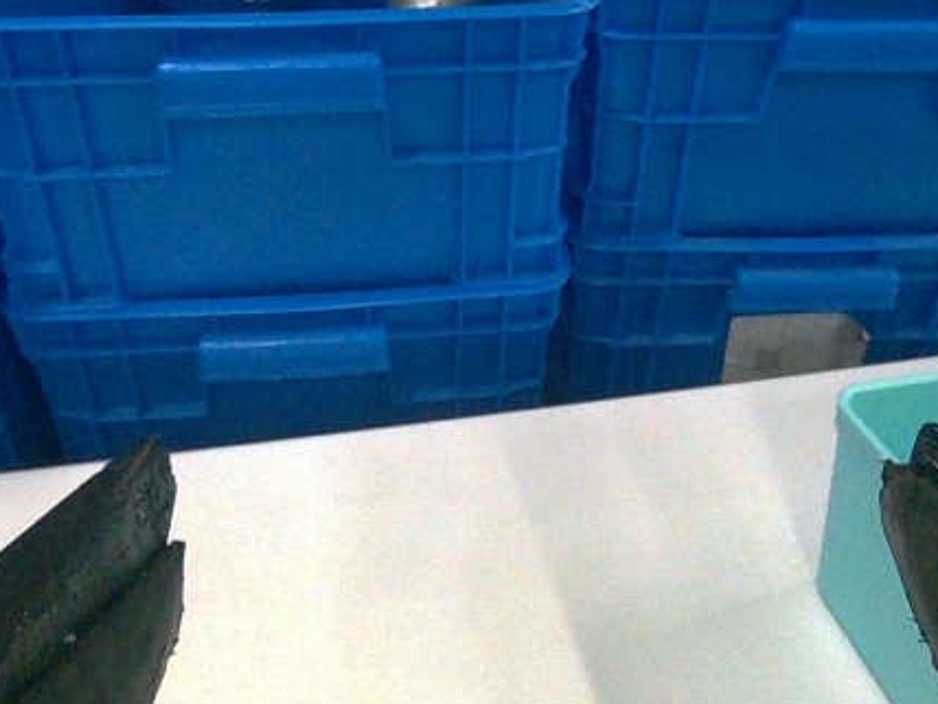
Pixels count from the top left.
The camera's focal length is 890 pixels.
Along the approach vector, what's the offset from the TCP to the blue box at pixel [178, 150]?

32.5cm

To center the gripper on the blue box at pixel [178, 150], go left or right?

Left

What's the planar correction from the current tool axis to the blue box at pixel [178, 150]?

14.7cm to the left and 11.0cm down

